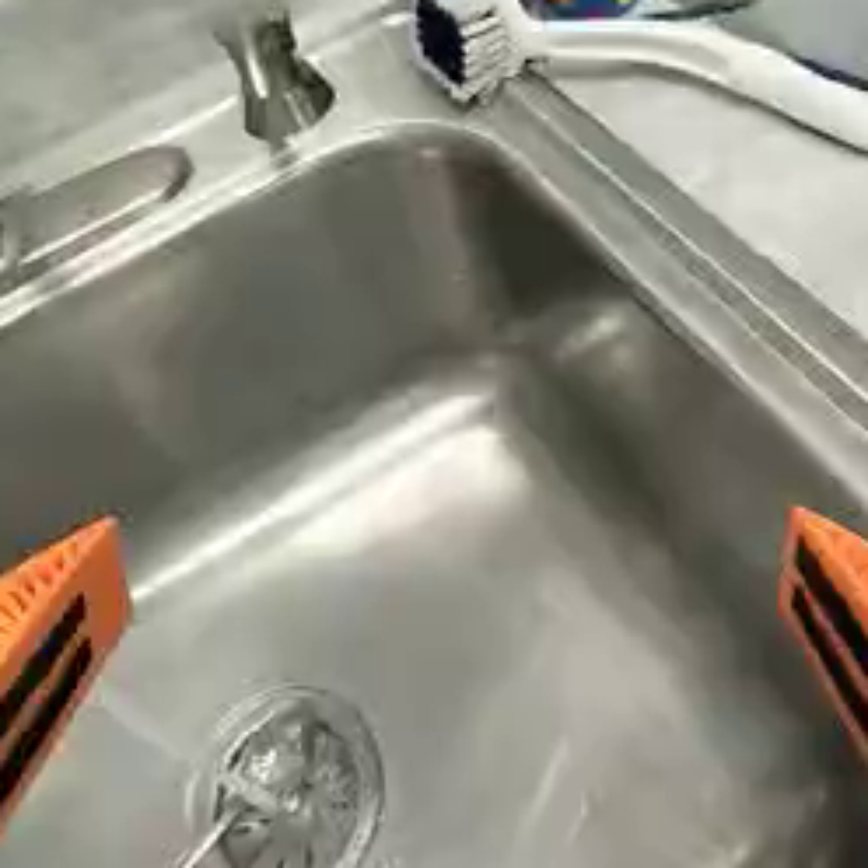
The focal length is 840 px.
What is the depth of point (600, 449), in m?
0.487
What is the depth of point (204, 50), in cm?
51.1
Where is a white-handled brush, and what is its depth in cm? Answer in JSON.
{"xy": [477, 33], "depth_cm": 40.7}
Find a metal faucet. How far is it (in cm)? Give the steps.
Position in the image: (285, 99)
Endpoints: (235, 18), (299, 127)
Size in pixels = sqrt((299 - 235)**2 + (127 - 18)**2) = 126 px
Physical size ~ 6.3 cm
Depth = focal length * physical size / size in pixels = 840 * 6.3 / 126 = 42.0 cm
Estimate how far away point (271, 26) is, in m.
0.429
